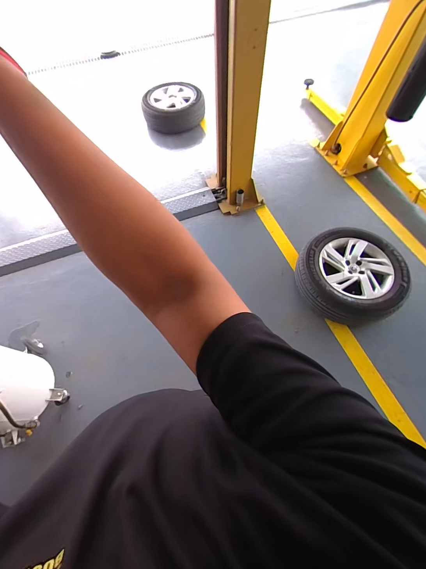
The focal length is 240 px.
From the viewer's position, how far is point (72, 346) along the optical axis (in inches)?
60.59

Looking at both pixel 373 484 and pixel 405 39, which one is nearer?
pixel 373 484

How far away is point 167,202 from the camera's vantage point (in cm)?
205.6

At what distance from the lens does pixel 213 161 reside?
250.1 centimetres

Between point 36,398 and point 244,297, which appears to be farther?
point 244,297

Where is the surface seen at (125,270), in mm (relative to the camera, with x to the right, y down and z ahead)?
(-86, -14, 239)

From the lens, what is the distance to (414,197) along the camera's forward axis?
195.1cm

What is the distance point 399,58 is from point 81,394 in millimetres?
2875

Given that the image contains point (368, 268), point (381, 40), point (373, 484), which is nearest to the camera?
point (373, 484)

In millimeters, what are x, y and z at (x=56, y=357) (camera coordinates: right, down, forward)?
(-978, 454, 1526)

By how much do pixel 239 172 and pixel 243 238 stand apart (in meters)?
0.484

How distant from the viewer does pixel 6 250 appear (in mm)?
1930

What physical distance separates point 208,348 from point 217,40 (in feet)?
5.776

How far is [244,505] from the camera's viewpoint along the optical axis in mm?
146

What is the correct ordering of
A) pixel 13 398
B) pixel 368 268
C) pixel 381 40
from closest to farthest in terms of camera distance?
pixel 13 398
pixel 368 268
pixel 381 40

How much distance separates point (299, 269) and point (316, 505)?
5.003 ft

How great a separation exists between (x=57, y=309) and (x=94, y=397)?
63.3 centimetres

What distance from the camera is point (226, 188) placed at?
2.063 meters

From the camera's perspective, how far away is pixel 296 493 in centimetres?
14.3

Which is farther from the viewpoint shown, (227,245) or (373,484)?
(227,245)

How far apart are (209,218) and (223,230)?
0.153 meters

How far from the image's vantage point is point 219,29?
125.5 centimetres

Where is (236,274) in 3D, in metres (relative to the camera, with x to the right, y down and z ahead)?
(0.187, -0.076, 1.931)
